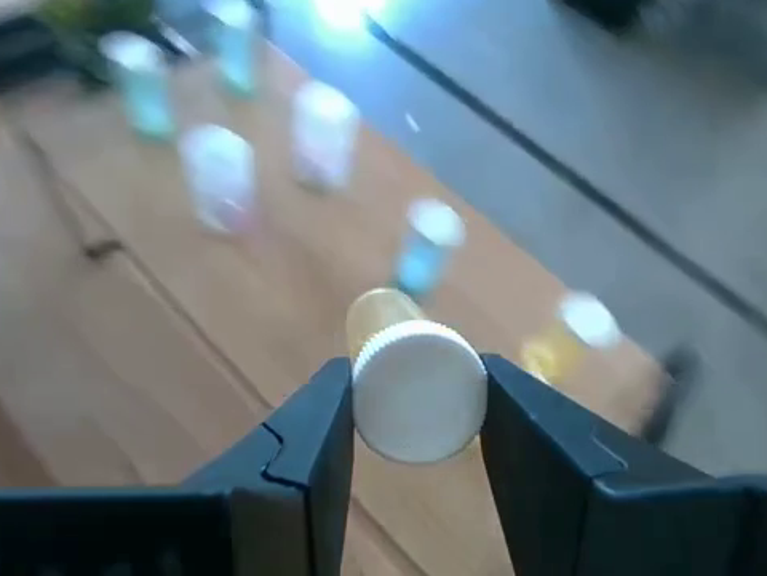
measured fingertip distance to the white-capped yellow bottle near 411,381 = 15 mm
